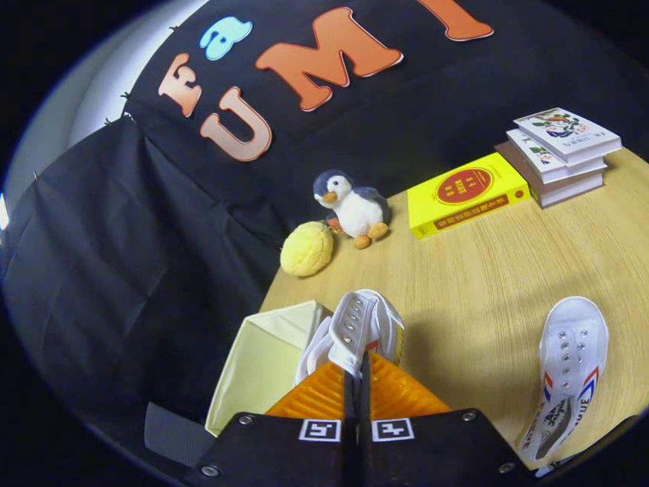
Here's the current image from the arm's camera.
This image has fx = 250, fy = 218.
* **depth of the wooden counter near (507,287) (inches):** 11.3
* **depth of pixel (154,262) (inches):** 35.8
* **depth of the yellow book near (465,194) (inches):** 17.8
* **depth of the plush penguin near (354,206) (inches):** 23.8
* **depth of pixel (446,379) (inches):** 9.9
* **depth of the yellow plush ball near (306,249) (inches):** 26.0
